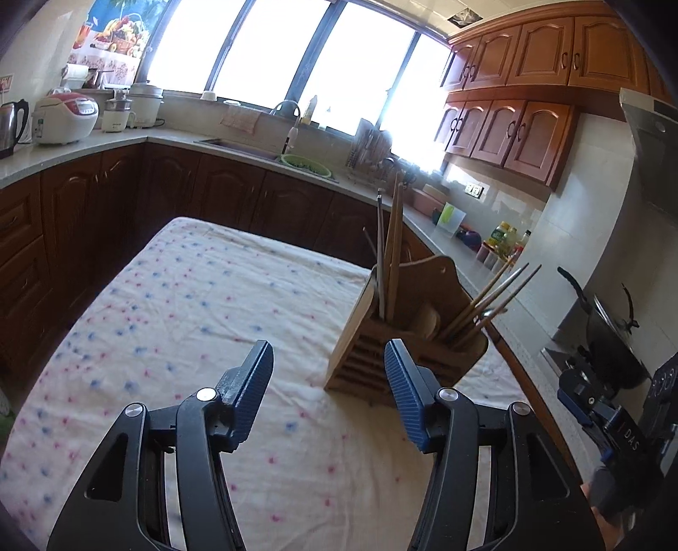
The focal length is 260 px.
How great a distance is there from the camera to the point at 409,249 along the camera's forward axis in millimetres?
1142

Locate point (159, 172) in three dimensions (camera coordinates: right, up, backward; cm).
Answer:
(-87.5, 55.3, -108.7)

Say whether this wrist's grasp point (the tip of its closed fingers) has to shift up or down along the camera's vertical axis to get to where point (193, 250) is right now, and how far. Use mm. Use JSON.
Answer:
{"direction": "up", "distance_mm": 85}

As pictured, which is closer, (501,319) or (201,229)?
(201,229)

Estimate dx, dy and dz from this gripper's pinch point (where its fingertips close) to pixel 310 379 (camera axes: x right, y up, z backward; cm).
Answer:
(-1.8, -8.5, -16.4)

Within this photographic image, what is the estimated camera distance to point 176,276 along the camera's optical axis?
1.144ft

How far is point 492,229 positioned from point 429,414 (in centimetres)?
156.0

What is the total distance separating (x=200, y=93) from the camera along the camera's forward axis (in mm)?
1422

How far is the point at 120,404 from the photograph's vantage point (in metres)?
0.165

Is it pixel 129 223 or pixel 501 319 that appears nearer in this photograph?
pixel 501 319

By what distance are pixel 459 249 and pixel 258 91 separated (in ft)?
5.649

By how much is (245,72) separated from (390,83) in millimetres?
1096

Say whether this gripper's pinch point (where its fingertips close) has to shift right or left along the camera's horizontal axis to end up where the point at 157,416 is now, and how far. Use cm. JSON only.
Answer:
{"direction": "left", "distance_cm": 5.6}

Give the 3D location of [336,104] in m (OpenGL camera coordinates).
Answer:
(0.077, 1.279, -1.617)

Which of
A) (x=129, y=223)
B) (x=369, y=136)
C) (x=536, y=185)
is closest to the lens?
(x=536, y=185)

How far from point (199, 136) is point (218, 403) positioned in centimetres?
170.6

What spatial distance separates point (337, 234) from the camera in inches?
54.17

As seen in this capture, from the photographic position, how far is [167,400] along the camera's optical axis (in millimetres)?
196

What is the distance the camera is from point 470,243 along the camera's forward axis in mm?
1293

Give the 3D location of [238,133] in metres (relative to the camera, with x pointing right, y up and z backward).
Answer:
(-0.585, 0.967, -1.494)

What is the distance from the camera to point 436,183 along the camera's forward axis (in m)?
1.819

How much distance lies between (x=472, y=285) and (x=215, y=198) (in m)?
1.202

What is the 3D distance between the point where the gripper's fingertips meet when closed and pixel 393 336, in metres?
0.131

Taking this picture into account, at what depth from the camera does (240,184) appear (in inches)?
46.79

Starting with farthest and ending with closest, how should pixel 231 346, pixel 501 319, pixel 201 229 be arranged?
pixel 501 319
pixel 201 229
pixel 231 346

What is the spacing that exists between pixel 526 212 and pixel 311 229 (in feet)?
3.839

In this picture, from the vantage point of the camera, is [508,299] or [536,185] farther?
[536,185]
